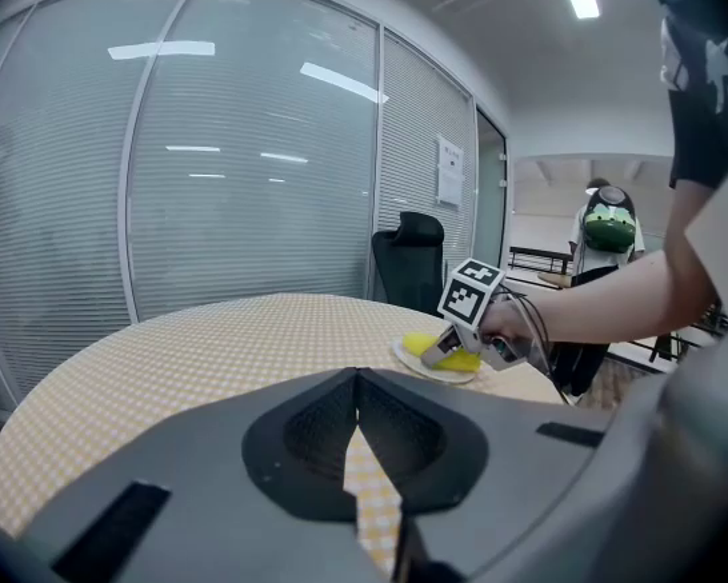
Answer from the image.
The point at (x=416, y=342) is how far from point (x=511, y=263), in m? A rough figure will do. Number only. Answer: 3.0
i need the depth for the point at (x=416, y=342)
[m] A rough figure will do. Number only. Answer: 0.4
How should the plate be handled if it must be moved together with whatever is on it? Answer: It should be gripped by the rim and kept level so that nothing slides off.
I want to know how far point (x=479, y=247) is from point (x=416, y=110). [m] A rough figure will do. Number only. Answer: 1.6
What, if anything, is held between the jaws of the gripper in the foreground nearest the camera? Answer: Nothing visible.
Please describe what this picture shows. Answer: A person uses a hand-held device with black-and-white square markers at a plate holding a yellow item, on a table with a checkered cloth in an office-like room with glass partitions, while another person stands in the background.
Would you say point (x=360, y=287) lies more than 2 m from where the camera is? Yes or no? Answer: no
